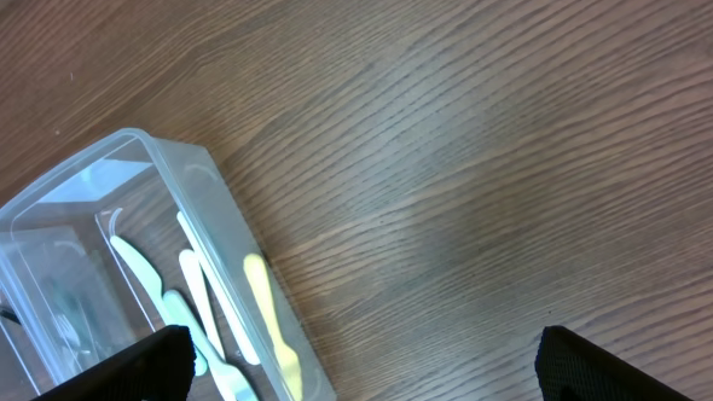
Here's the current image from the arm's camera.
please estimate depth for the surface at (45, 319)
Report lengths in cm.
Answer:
Looks like 34.3 cm.
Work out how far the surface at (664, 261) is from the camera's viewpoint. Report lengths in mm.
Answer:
321 mm, roughly.
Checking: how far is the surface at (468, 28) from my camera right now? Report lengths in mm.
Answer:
Depth: 336 mm.
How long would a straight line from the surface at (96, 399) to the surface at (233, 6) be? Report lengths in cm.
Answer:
Best guess: 39.0 cm.
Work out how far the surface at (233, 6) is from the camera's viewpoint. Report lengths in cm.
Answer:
I'd say 37.7 cm.
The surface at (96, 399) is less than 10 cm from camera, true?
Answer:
yes
